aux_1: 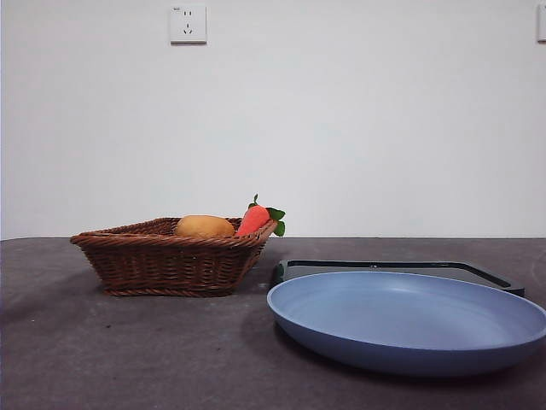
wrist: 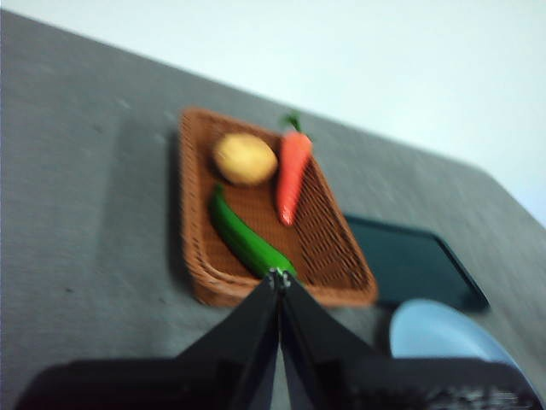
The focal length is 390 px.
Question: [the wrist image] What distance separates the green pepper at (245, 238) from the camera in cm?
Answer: 39.0

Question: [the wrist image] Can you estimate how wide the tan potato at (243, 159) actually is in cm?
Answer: 7.7

